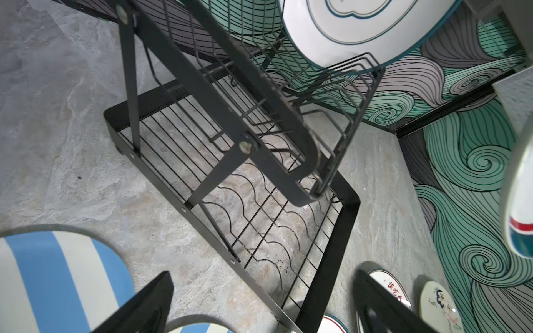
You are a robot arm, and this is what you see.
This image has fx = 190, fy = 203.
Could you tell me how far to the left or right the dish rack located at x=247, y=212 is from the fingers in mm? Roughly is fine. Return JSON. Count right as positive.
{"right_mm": -29}
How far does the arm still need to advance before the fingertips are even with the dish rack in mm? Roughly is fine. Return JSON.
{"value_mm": 214}
